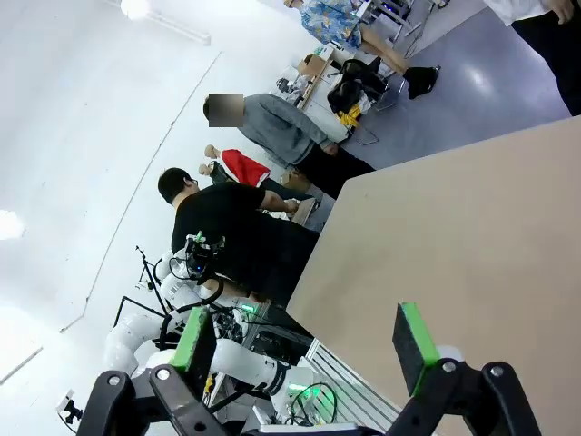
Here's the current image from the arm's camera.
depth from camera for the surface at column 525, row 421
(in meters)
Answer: 0.063 metres
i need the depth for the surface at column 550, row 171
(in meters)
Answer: 0.445 metres
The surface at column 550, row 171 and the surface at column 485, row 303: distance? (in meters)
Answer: 0.264 metres
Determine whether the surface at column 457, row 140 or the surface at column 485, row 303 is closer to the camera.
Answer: the surface at column 485, row 303
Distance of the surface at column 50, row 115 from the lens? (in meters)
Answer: 2.995 metres
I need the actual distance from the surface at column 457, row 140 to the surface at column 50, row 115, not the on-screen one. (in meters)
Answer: 4.246 metres
